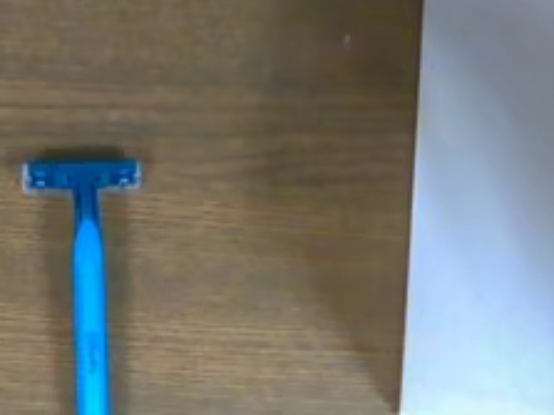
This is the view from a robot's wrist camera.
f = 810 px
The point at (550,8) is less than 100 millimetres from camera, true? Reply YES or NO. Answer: NO.
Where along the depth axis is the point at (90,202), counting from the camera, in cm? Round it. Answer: 28 centimetres.
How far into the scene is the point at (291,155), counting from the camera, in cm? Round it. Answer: 32 centimetres.
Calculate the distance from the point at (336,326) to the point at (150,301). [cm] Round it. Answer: 7 centimetres.
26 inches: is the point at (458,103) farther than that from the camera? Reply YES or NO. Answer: NO.
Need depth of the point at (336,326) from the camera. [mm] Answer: 320 millimetres.
